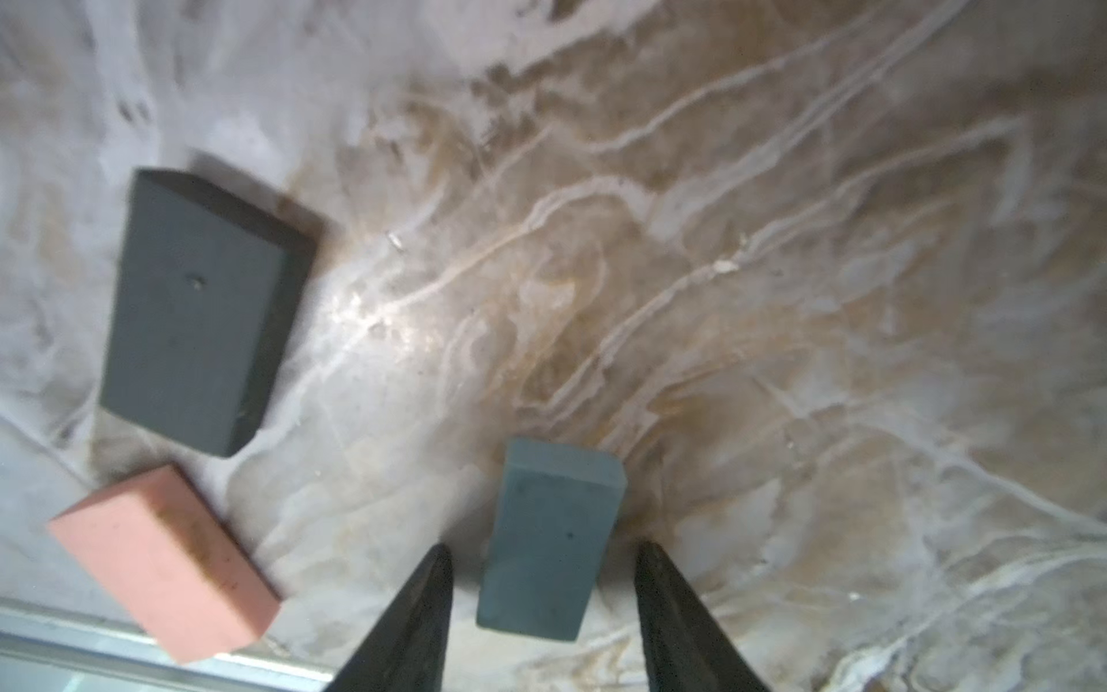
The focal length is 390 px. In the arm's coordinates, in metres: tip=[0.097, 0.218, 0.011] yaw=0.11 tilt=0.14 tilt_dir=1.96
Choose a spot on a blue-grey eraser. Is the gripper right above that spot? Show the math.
Blue-grey eraser: at (550, 538)
Going straight down, the gripper lands at: (548, 566)
Offset right in the picture ~ 0.001 m
Offset up in the picture ~ 0.016 m
Picture right, in the arm's axes = (cos(yaw), sin(yaw)) = (cos(0.11), sin(0.11)) = (0.994, 0.110)
Picture up, in the arm's axes = (-sin(yaw), cos(yaw)) = (-0.110, 0.994)
Move = offset right * picture right + offset up * picture up = 0.001 * (0.994, 0.110) + 0.016 * (-0.110, 0.994) = (-0.001, 0.016) m
Goal = tip + move = (0.097, 0.218) + (-0.001, 0.016) = (0.096, 0.234) m
Length of the move = sqrt((-0.001)**2 + 0.016**2) = 0.016 m
Lined up (within 0.02 m)? 0.016 < 0.02, so yes
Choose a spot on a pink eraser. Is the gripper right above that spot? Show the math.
Pink eraser: at (164, 564)
Going straight down, the gripper lands at: (548, 566)
Offset right in the picture ~ -0.084 m
Offset up in the picture ~ 0.008 m
Picture right, in the arm's axes = (cos(yaw), sin(yaw)) = (cos(0.11), sin(0.11)) = (0.994, 0.110)
Picture up, in the arm's axes = (-sin(yaw), cos(yaw)) = (-0.110, 0.994)
Move = offset right * picture right + offset up * picture up = -0.084 * (0.994, 0.110) + 0.008 * (-0.110, 0.994) = (-0.084, -0.001) m
Goal = tip + move = (0.097, 0.218) + (-0.084, -0.001) = (0.013, 0.217) m
Length of the move = sqrt((-0.084)**2 + (-0.001)**2) = 0.084 m
Lined up (within 0.02 m)? 0.084 >= 0.02, so no
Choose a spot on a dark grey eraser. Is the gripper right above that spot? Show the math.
Dark grey eraser: at (191, 312)
Going straight down, the gripper lands at: (548, 566)
Offset right in the picture ~ -0.061 m
Offset up in the picture ~ 0.062 m
Picture right, in the arm's axes = (cos(yaw), sin(yaw)) = (cos(0.11), sin(0.11)) = (0.994, 0.110)
Picture up, in the arm's axes = (-sin(yaw), cos(yaw)) = (-0.110, 0.994)
Move = offset right * picture right + offset up * picture up = -0.061 * (0.994, 0.110) + 0.062 * (-0.110, 0.994) = (-0.067, 0.055) m
Goal = tip + move = (0.097, 0.218) + (-0.067, 0.055) = (0.030, 0.273) m
Length of the move = sqrt((-0.067)**2 + 0.055**2) = 0.087 m
Lined up (within 0.02 m)? 0.087 >= 0.02, so no
